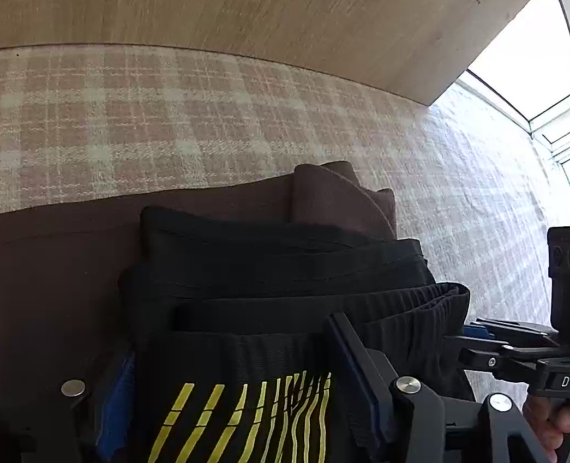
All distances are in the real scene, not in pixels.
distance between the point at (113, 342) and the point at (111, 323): 0.3 inches
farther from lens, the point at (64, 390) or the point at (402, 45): the point at (402, 45)
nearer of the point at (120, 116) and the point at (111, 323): the point at (111, 323)
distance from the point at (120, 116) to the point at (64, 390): 5.6 inches
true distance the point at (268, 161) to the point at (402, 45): 7.1 inches
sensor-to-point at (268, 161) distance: 7.8 inches
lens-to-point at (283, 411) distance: 3.7 inches
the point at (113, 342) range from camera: 4.4 inches
